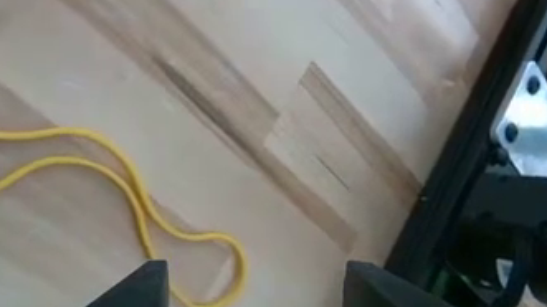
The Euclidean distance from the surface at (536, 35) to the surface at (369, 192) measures 13.2 cm.
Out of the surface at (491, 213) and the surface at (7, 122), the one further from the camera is the surface at (491, 213).
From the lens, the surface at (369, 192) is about 25.9 cm away.
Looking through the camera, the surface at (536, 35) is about 30.6 cm away.
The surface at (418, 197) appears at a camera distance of 28.1 cm.
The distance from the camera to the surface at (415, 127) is 27.8 cm.
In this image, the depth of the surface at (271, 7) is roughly 22.0 cm.
